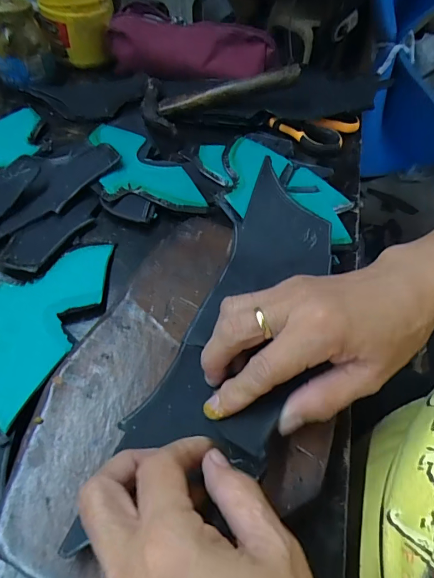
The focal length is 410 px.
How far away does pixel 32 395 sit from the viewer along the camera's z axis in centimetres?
26.3

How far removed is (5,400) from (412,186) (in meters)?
1.76

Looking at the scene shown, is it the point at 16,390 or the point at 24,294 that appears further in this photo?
the point at 24,294

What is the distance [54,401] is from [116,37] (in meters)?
0.49

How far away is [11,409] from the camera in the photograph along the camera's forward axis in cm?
25.4

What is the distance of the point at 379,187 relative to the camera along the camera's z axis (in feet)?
5.38

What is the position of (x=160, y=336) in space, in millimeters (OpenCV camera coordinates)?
(-40, 34, 288)

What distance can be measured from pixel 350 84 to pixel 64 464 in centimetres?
54.3

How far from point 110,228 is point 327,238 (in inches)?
7.71

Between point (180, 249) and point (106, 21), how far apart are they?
16.06 inches

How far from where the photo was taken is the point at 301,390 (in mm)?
233

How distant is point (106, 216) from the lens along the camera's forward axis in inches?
15.26

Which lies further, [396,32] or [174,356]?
[396,32]

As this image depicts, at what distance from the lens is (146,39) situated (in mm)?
521

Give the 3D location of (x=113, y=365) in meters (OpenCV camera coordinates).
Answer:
(-0.069, 0.051, 0.272)

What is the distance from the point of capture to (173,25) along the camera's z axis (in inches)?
21.13

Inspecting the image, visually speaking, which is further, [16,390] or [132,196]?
[132,196]

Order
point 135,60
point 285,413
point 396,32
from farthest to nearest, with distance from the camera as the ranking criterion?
point 396,32 > point 135,60 > point 285,413

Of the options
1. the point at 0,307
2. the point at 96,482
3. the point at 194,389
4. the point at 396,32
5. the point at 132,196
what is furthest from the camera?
the point at 396,32

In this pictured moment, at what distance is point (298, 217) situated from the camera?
35.0 cm

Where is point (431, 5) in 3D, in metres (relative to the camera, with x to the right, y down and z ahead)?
(0.669, -0.885, 1.270)

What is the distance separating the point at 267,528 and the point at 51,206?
32.0 centimetres

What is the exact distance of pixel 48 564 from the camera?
200 millimetres
